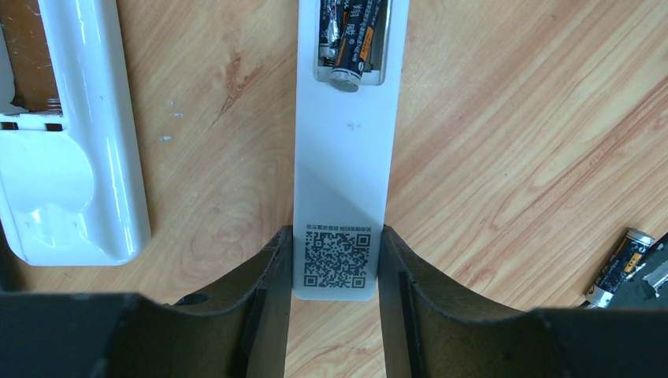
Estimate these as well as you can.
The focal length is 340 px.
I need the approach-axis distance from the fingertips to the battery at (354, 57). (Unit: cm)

around 2.0 cm

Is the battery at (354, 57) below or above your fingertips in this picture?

above

